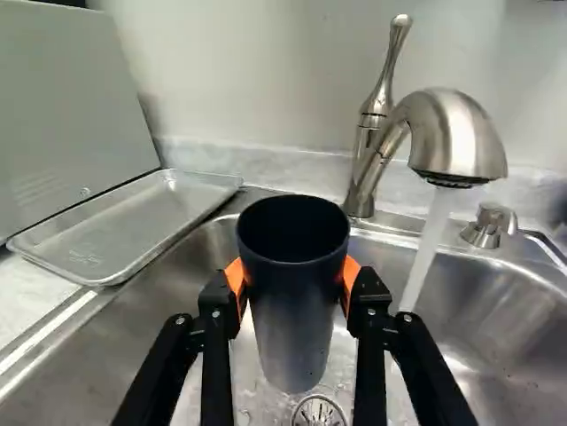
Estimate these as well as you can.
the point at 81,369 or the faucet at 455,134 nearer to camera
Answer:
The faucet at 455,134
Range to the point at 88,364?
Answer:
225 millimetres
The point at 295,68 and the point at 210,379: which is further from the camera?
Answer:
The point at 295,68
Which object has the greater depth, the point at 188,185 or the point at 365,90?
Answer:
The point at 188,185
